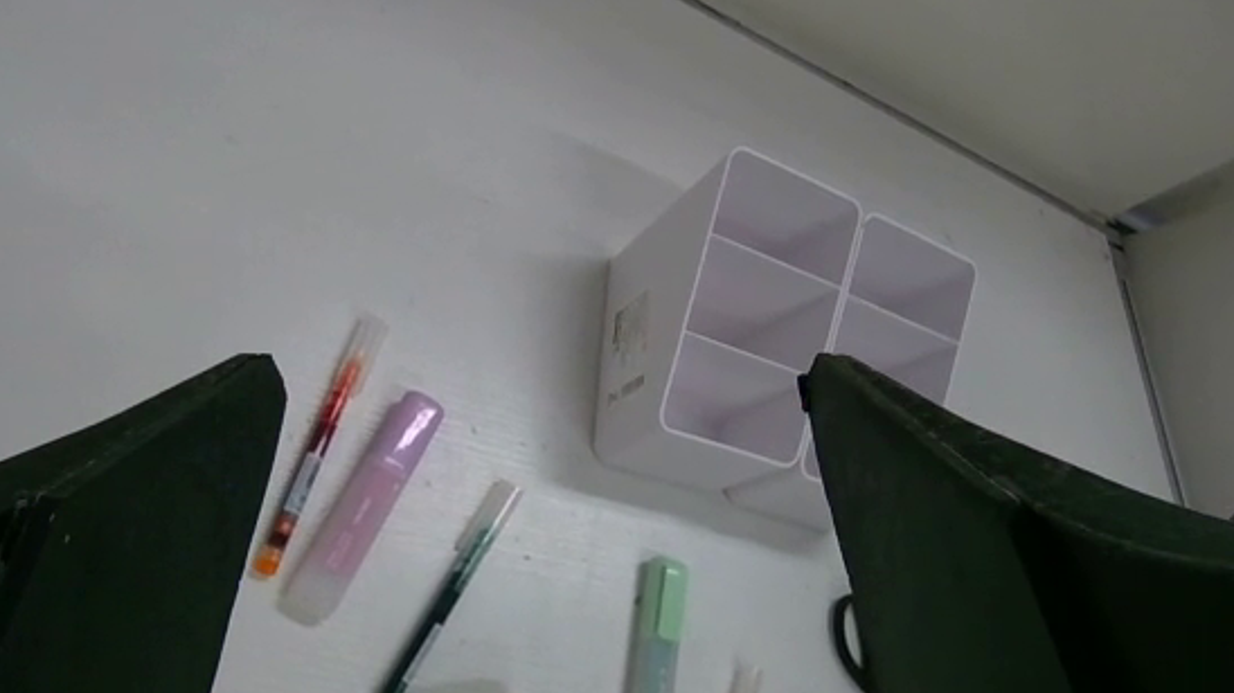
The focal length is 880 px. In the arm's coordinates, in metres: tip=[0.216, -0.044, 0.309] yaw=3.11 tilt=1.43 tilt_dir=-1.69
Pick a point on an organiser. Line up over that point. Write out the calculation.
Organiser: pixel (764, 273)
Going straight down, the gripper lands at: (234, 620)
Gap right in the image ≈ 0.238 m
Gap up in the image ≈ 0.187 m
Image right, in the arm's axes = (cos(yaw), sin(yaw)) = (cos(3.11), sin(3.11)) = (-1.000, 0.032)
Image up, in the arm's axes = (-sin(yaw), cos(yaw)) = (-0.032, -1.000)
Move = gap right * image right + gap up * image up = 0.238 * (-1.000, 0.032) + 0.187 * (-0.032, -1.000) = (-0.244, -0.179) m
Target = tip + move = (0.216, -0.044) + (-0.244, -0.179) = (-0.028, -0.223) m
Distance to move = sqrt((-0.244)^2 + (-0.179)^2) = 0.303 m
Already lined up (within 0.02 m)? 0.303 >= 0.02, so no
